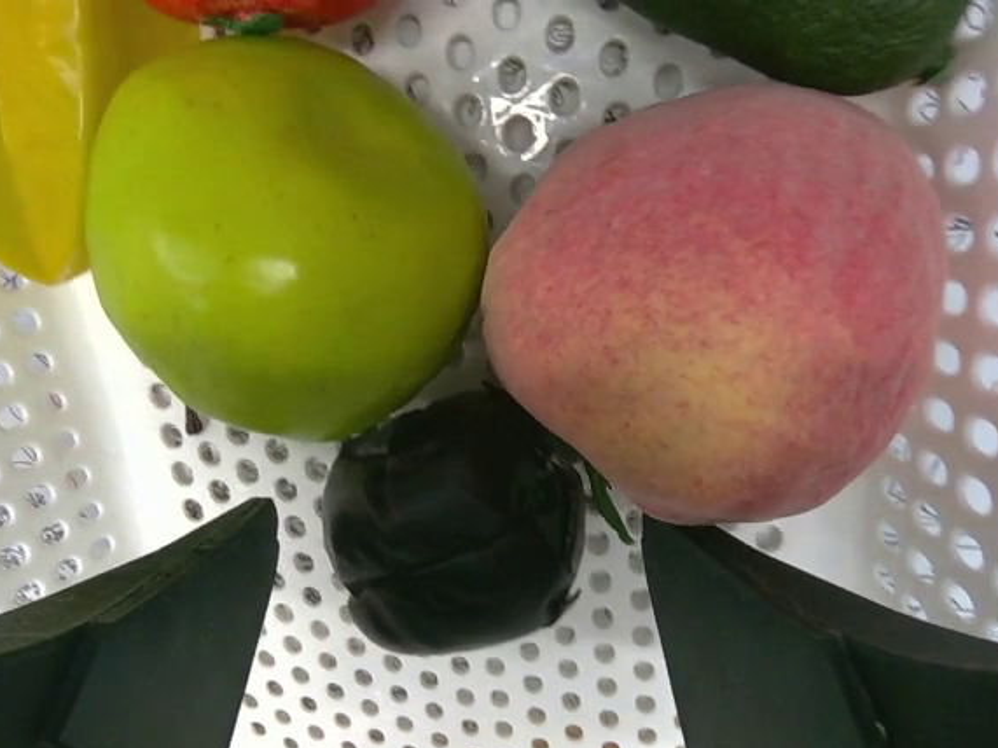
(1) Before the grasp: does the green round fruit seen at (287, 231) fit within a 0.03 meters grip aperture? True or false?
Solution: false
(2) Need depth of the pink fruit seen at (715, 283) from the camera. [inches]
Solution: Roughly 3.5 inches.
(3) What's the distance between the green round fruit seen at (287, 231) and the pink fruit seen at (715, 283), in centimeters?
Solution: They're about 6.2 centimeters apart.
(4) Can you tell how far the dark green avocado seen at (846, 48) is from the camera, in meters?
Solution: The camera is 0.101 meters from the dark green avocado seen at (846, 48).
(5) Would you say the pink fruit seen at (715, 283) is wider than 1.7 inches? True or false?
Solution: true
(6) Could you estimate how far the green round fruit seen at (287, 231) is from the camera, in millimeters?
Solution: Approximately 102 millimeters.
